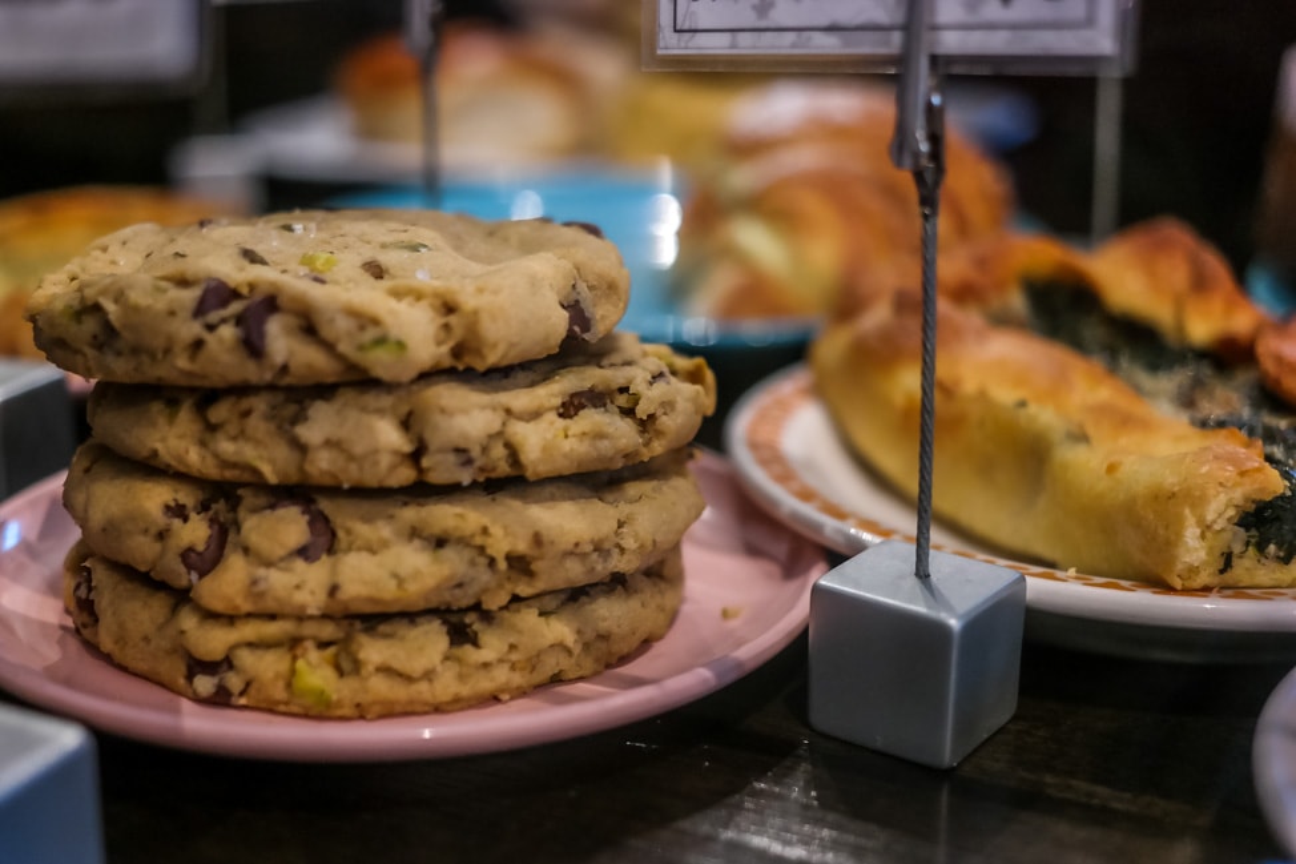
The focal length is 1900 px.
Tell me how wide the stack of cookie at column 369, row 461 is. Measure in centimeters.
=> Approximately 10.1 cm.
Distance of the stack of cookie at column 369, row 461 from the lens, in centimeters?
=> 30.7 cm from the camera.
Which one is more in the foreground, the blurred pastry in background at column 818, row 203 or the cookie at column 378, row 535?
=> The closer one is the cookie.
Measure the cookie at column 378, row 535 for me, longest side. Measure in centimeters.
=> Estimated 9.9 cm.
